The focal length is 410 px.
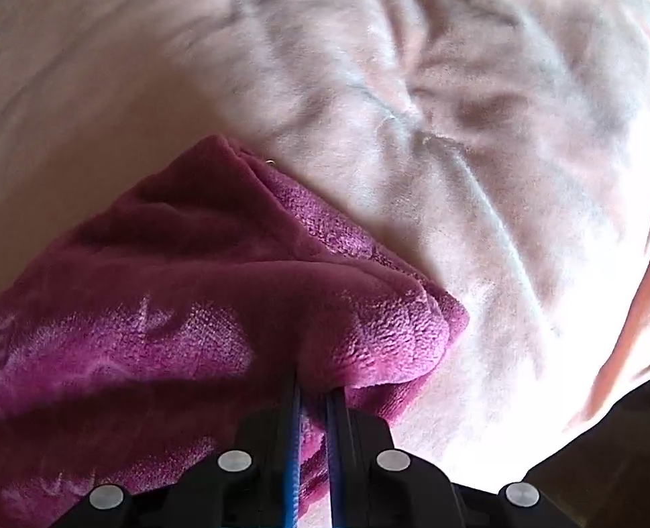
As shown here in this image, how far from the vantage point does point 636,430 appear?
691mm

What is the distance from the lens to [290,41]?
0.263 m

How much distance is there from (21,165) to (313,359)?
0.279 meters

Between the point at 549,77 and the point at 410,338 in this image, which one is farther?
the point at 549,77

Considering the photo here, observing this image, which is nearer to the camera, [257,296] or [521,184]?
[257,296]

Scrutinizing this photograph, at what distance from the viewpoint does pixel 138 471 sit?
12.1cm

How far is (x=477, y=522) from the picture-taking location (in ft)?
0.199

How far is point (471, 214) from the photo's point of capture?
23.7cm

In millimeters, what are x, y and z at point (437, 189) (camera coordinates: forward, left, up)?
(242, -68, 45)

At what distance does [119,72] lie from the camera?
26.1 cm

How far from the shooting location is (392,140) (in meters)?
0.250

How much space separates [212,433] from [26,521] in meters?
0.113

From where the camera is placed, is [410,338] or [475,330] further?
[475,330]

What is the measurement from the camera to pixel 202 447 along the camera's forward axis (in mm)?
122

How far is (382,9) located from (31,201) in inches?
11.66

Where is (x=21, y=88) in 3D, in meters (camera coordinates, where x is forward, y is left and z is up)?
(0.255, 0.253, 0.152)

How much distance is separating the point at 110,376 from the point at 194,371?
3.2 centimetres

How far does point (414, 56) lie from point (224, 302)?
23.6 cm

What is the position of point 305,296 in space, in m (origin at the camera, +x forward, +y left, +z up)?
(0.124, 0.006, -0.010)

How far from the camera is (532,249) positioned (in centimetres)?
23.2

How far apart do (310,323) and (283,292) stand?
13 millimetres
